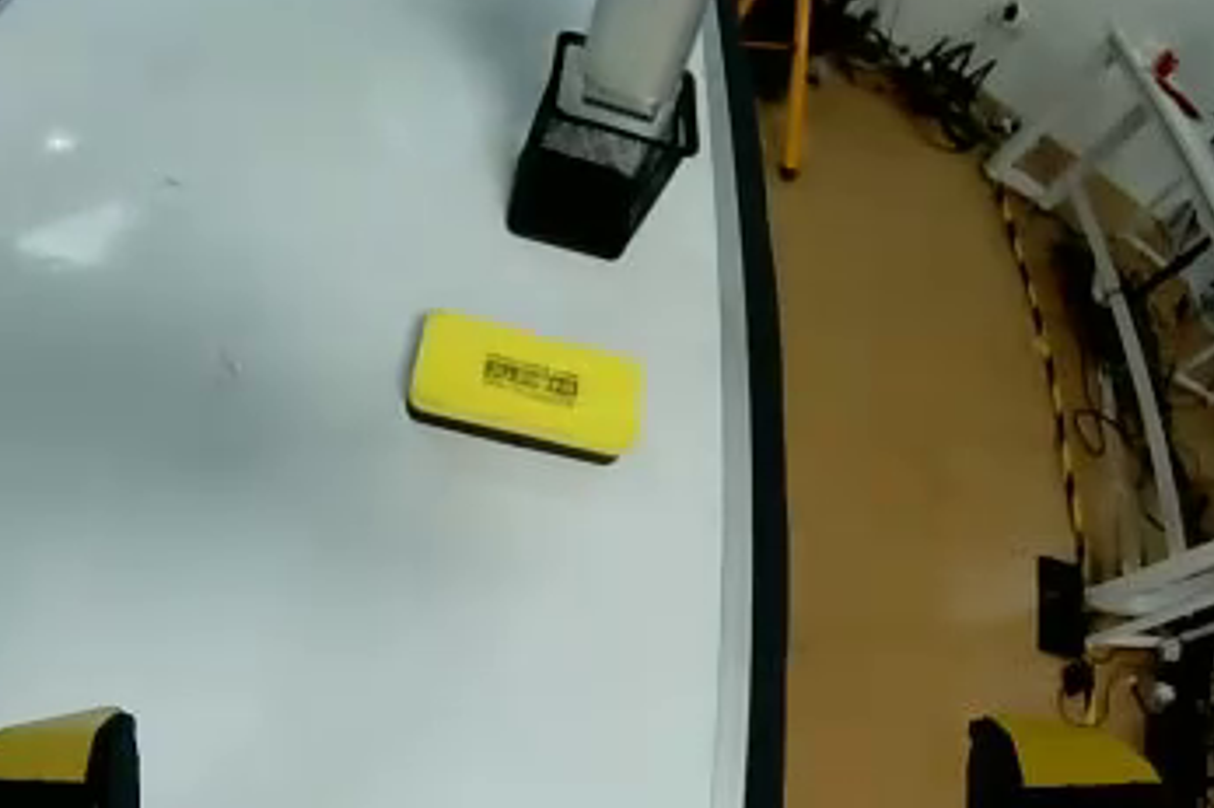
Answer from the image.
How far is the yellow eraser at x=484, y=376 from me, looking through this camera?
Answer: About 0.342 meters.
What's the overall length of the yellow eraser at x=484, y=376?
Answer: About 0.109 meters.
